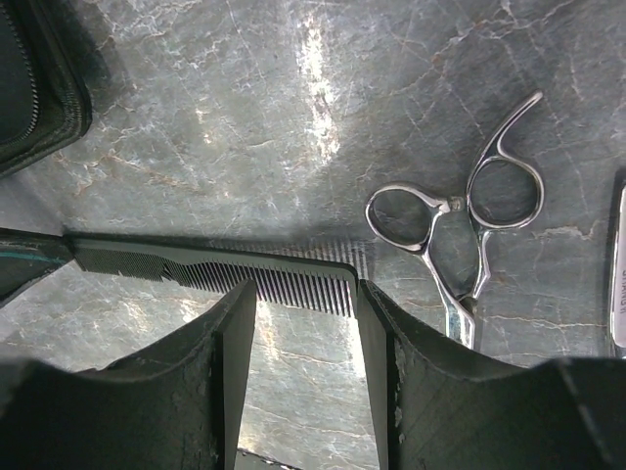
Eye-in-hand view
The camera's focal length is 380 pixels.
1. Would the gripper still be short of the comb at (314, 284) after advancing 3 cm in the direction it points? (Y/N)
N.
